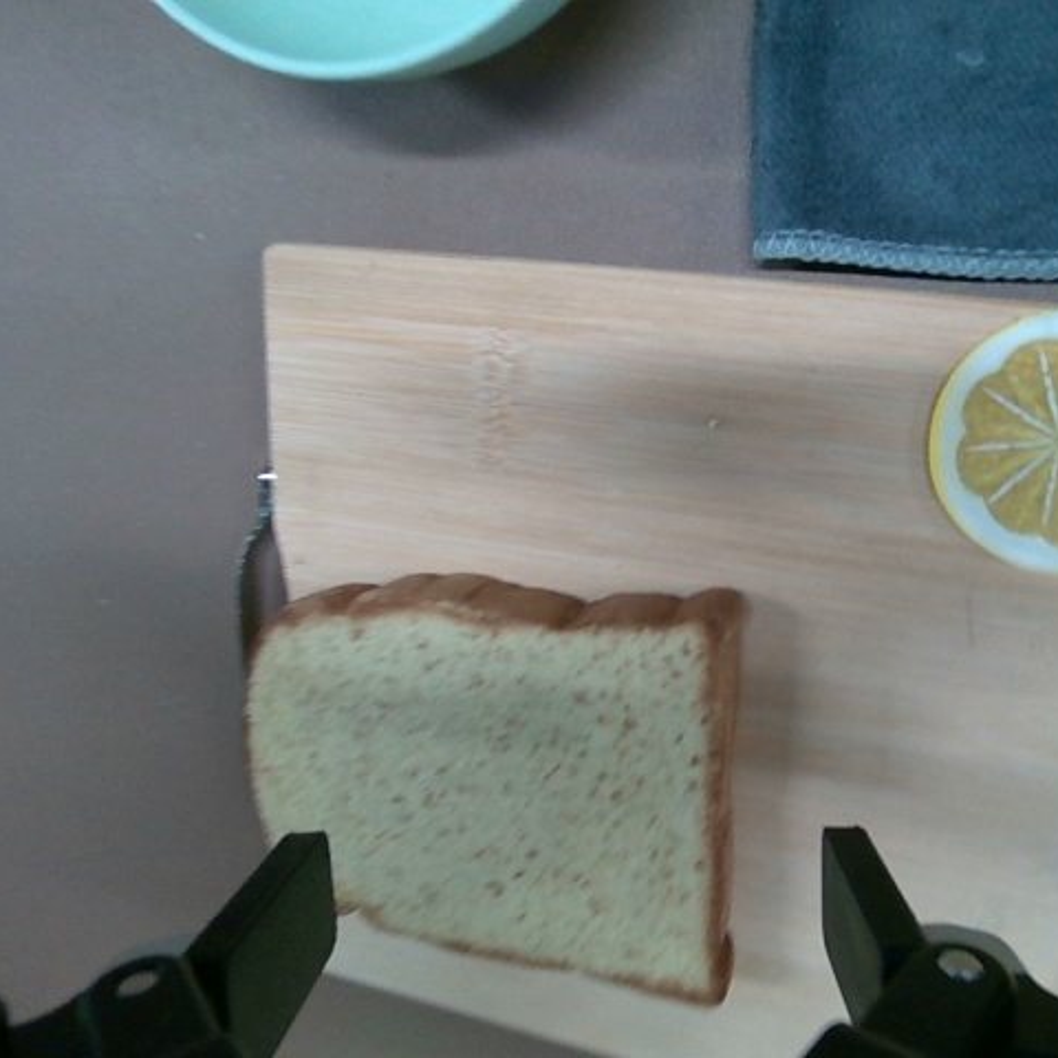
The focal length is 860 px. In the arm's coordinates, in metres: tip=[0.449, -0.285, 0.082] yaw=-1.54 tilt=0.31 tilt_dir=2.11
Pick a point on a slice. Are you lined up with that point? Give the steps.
Slice: pixel (505, 750)
Going straight down, the gripper lands at: (647, 715)
Gap right in the picture: about -0.040 m
Gap up in the picture: about -0.016 m
Picture right, in the arm's axes = (cos(yaw), sin(yaw)) = (cos(-1.54), sin(-1.54)) = (0.031, -1.000)
Picture up, in the arm's axes = (-sin(yaw), cos(yaw)) = (1.000, 0.031)
Move = gap right * picture right + gap up * picture up = -0.040 * (0.031, -1.000) + (-0.016) * (1.000, 0.031) = (-0.017, 0.040) m
New position = tip + move = (0.449, -0.285) + (-0.017, 0.040) = (0.432, -0.245) m
Distance to move = sqrt((-0.017)^2 + 0.040^2) = 0.043 m
Lined up (within 0.02 m)? 0.043 >= 0.02, so no
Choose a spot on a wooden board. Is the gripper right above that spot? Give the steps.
Wooden board: pixel (569, 428)
Going straight down, the gripper lands at: (647, 715)
Gap right in the picture: about -0.025 m
Gap up in the picture: about 0.070 m
Picture right, in the arm's axes = (cos(yaw), sin(yaw)) = (cos(-1.54), sin(-1.54)) = (0.031, -1.000)
Picture up, in the arm's axes = (-sin(yaw), cos(yaw)) = (1.000, 0.031)
Move = gap right * picture right + gap up * picture up = -0.025 * (0.031, -1.000) + 0.070 * (1.000, 0.031) = (0.069, 0.027) m
New position = tip + move = (0.449, -0.285) + (0.069, 0.027) = (0.518, -0.258) m
Distance to move = sqrt(0.069^2 + 0.027^2) = 0.074 m
Lined up (within 0.02 m)? 0.074 >= 0.02, so no
